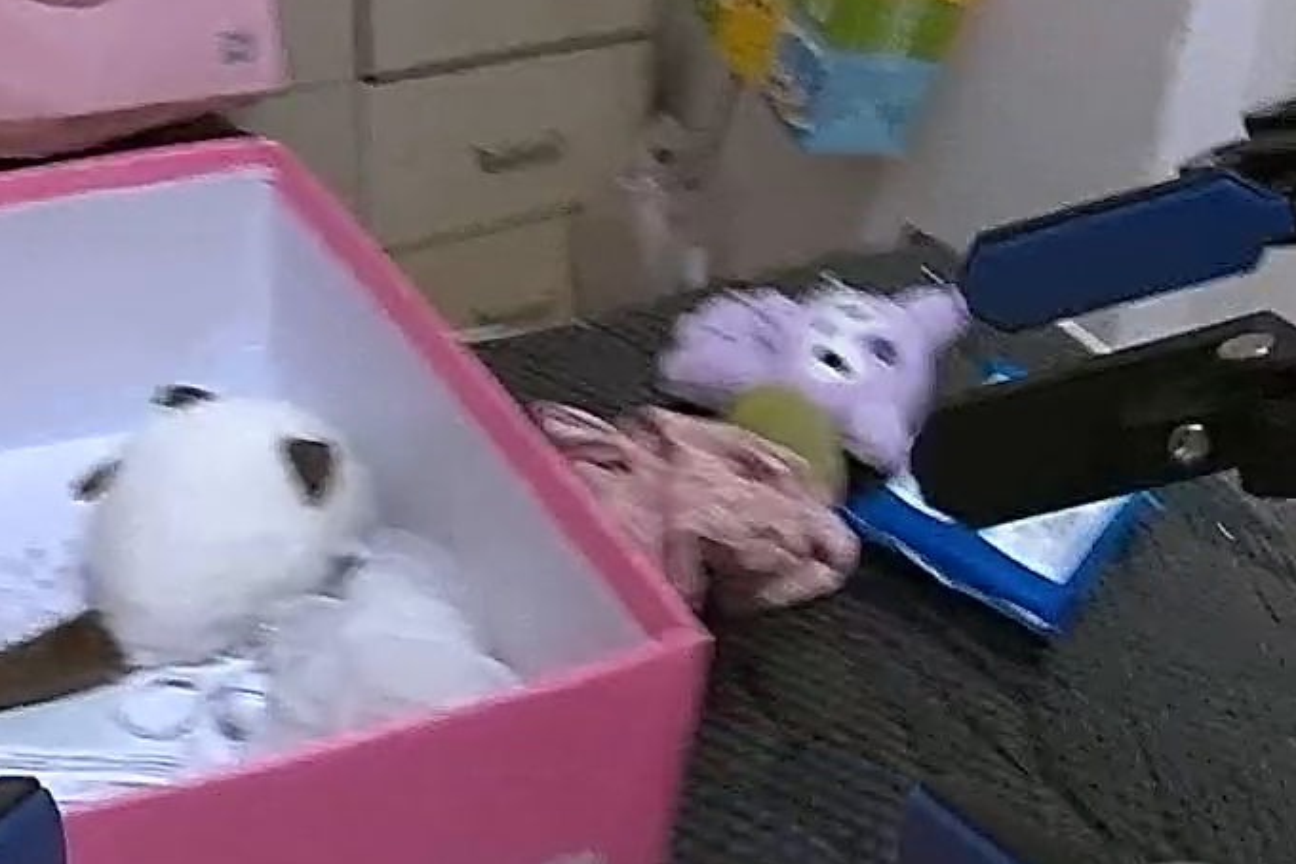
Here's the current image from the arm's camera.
Q: To get the white plush at column 233, row 503 sliding away from the purple plush at column 855, row 349, which side of it do I hit, right or left, camera view?
A: Right.
Q: In standard image coordinates, is the x value of the purple plush at column 855, row 349 greater than half the image width?
A: Yes.
